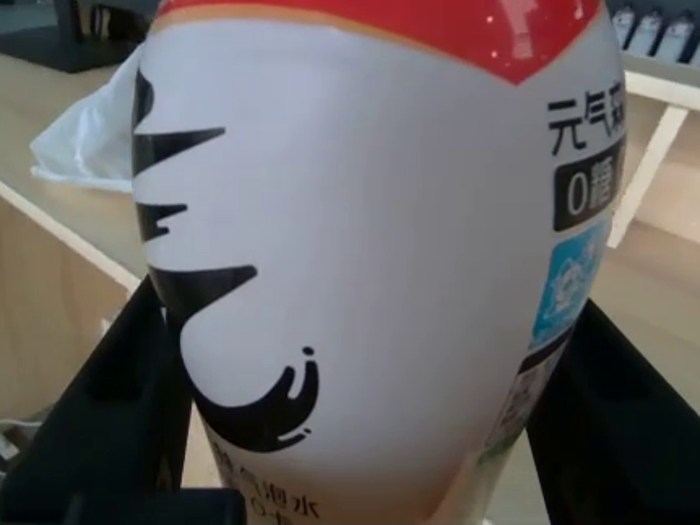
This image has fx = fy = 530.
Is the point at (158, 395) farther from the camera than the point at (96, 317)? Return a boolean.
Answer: false
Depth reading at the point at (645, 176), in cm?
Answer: 58
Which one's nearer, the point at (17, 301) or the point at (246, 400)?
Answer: point at (246, 400)
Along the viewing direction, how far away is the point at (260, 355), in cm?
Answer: 7
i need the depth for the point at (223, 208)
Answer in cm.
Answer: 7
